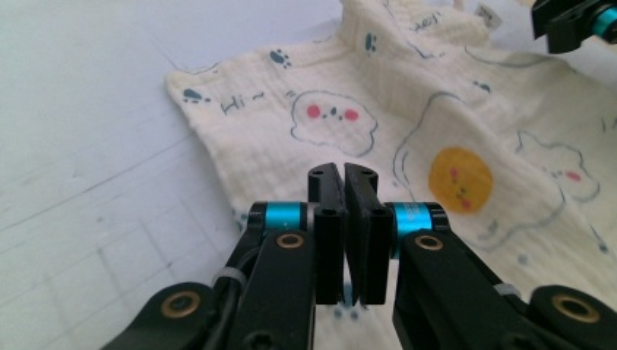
Which one's nearer, pixel column 12, row 211 or pixel column 139, row 128? Use a full sentence. -> Looking at pixel column 12, row 211 and pixel column 139, row 128, what sits nearer the lens is pixel column 12, row 211.
Depth-wise, which is further back, pixel column 107, row 298 or pixel column 167, row 94? Use a full sentence. -> Out of pixel column 107, row 298 and pixel column 167, row 94, the one further from the camera is pixel column 167, row 94.
How far apart, point to point, are pixel column 351, row 136 and pixel column 98, row 129 in cm? Roughly is fine. Use a full sentence. -> Pixel column 351, row 136 and pixel column 98, row 129 sit about 14 centimeters from each other.
What's the range from the camera to pixel column 351, row 136 in cm? Roughly is fine. Use a full sentence. -> The image puts pixel column 351, row 136 at a depth of 19 centimeters.
